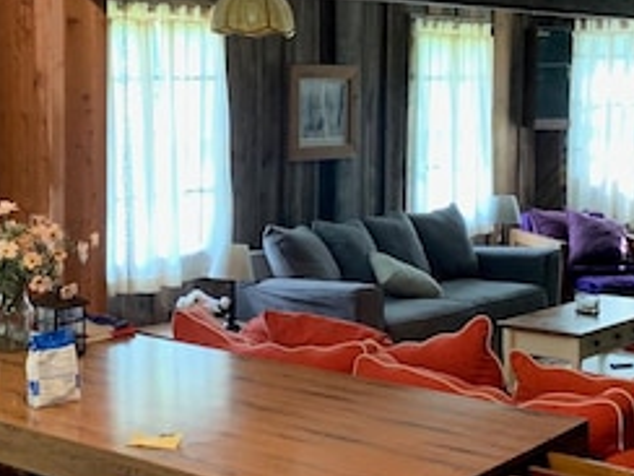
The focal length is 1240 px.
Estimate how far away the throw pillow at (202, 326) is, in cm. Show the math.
Opposite edges: (171, 322), (234, 335)
Real span ≈ 21.5 cm
Span in pixels = sqrt((234 - 171)^2 + (335 - 322)^2) = 64 px
Depth = focal length * real span / span in pixels = 1240 * 21.5 / 64 = 416.6 cm
